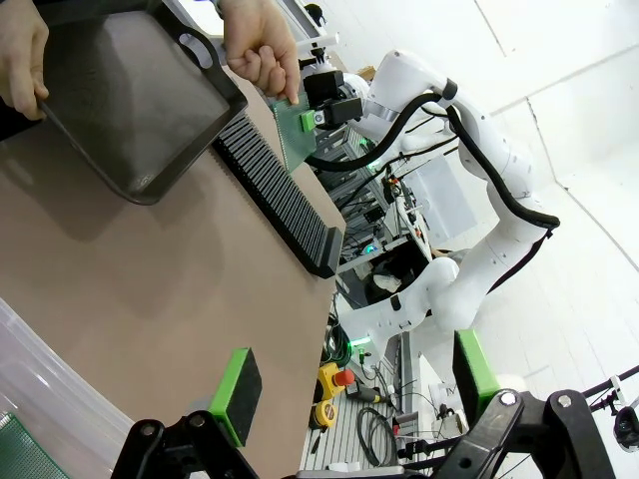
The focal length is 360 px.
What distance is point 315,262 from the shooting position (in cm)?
78.1

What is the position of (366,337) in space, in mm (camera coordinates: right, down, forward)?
(139, 271, 1031)

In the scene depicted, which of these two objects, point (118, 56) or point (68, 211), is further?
point (118, 56)

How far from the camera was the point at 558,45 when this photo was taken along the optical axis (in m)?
2.911

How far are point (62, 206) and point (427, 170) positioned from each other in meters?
2.552

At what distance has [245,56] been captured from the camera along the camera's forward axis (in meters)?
0.390

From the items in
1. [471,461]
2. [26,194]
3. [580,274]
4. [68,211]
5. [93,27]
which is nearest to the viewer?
[471,461]

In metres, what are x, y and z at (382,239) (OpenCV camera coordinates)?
(0.521, -0.041, 2.941)

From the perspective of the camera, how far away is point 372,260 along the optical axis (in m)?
3.309

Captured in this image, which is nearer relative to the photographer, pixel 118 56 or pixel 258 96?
pixel 118 56

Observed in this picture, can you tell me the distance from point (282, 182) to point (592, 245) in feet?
11.855

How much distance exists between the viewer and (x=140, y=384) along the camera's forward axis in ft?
1.114

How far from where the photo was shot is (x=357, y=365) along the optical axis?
3.331 feet

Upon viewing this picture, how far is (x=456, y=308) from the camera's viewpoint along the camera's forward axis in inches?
34.81

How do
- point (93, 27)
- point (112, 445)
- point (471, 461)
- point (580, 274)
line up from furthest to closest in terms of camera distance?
point (580, 274), point (93, 27), point (112, 445), point (471, 461)

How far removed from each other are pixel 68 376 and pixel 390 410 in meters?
1.153

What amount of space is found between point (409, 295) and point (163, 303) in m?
0.739

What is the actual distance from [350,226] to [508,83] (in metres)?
2.525

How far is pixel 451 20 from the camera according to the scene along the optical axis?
3090 mm

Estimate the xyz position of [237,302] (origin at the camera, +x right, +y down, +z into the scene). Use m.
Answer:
(-0.127, 0.089, 0.545)

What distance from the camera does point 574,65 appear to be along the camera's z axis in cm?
298.5

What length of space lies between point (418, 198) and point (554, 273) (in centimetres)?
181.2

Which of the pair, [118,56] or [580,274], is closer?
[118,56]
